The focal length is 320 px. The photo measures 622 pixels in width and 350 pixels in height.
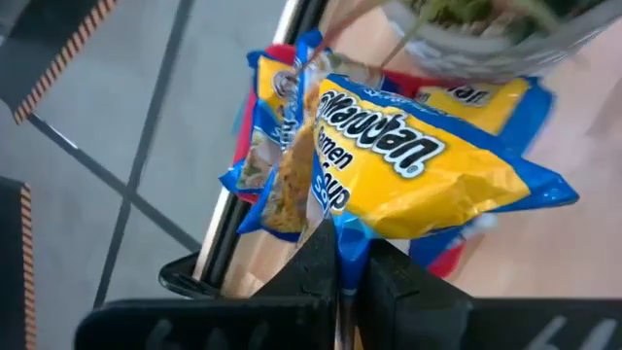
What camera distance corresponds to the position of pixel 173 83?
1.521 m

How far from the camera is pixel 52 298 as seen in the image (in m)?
2.155

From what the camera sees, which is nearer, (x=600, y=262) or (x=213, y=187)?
(x=600, y=262)

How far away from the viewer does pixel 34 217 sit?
214.6cm

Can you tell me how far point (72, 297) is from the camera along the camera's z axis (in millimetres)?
2054

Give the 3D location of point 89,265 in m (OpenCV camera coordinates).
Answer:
(-1.398, 0.549, 1.947)

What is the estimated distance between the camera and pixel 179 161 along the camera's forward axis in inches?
61.17

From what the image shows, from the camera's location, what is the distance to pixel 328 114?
13.4 cm

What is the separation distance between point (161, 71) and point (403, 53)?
1.586 metres

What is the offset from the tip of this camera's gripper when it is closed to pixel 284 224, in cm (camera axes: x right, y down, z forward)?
(-2.8, 0.9, 8.5)

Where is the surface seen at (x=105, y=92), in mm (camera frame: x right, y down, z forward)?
(-1158, -474, 1734)

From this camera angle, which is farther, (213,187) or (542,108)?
(213,187)

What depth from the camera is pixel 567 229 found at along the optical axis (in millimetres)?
230

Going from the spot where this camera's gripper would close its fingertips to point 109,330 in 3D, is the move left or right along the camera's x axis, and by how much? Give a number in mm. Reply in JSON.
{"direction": "left", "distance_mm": 34}

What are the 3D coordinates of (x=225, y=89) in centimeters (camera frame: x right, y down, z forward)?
(-39.0, -39.1, 139.6)

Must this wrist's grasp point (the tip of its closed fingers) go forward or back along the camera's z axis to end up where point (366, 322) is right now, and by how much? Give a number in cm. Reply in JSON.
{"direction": "back", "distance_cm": 3.3}

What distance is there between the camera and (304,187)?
0.622 feet

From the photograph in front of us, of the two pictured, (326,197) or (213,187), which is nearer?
(326,197)

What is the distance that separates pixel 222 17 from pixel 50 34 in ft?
4.263

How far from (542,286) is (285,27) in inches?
12.04

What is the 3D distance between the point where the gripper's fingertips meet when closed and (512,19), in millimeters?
114

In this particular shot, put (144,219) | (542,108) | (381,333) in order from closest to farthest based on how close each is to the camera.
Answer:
(381,333) → (542,108) → (144,219)

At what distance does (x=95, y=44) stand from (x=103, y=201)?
887mm

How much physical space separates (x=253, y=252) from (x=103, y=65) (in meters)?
1.890

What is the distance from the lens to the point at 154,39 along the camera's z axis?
1548mm

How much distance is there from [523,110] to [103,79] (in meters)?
2.089

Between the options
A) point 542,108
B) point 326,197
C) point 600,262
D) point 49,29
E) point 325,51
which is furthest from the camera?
point 49,29
